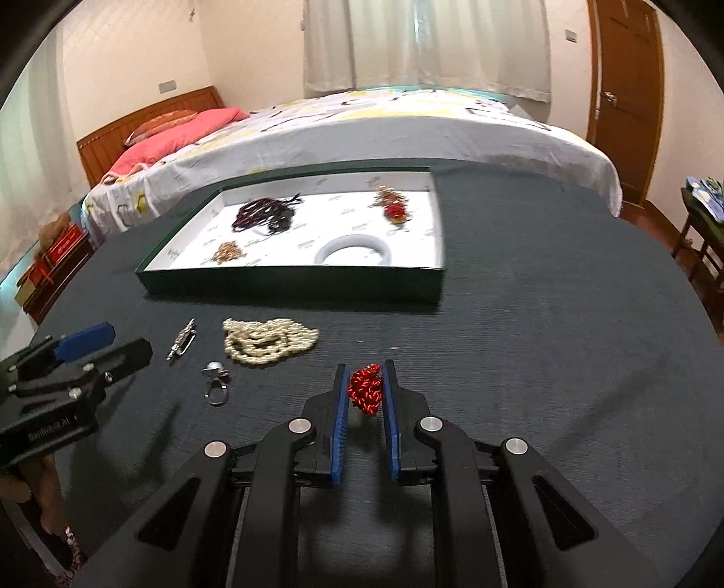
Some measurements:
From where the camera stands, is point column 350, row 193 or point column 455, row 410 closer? Point column 455, row 410
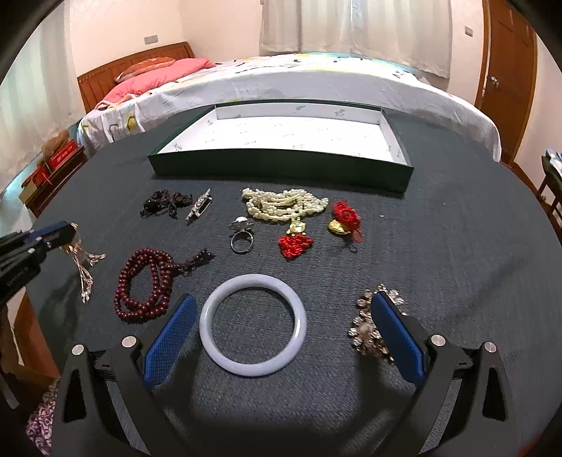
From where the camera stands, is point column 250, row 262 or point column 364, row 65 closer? Point column 250, row 262
